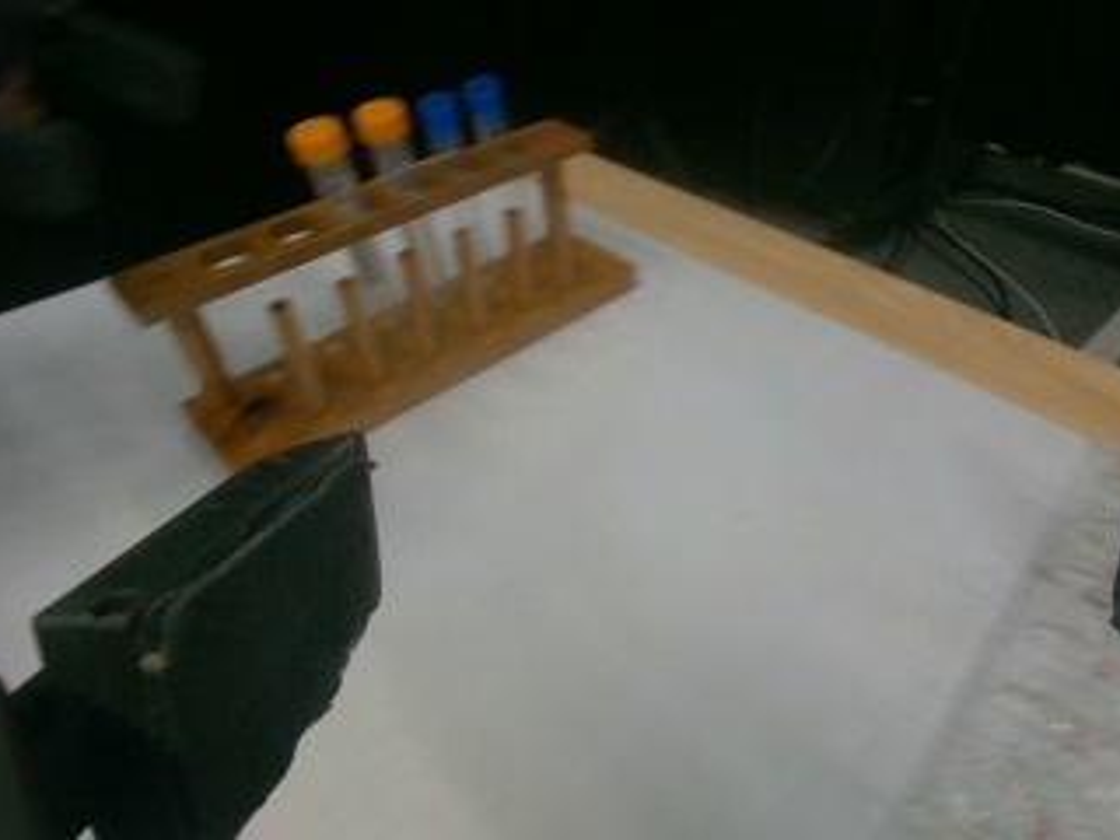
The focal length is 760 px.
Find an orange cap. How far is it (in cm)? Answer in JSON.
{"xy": [316, 138], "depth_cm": 32.1}
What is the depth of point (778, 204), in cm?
168.9
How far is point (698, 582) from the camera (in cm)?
30.1
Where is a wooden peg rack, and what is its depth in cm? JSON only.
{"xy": [351, 376], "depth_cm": 37.3}
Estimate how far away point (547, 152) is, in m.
0.411
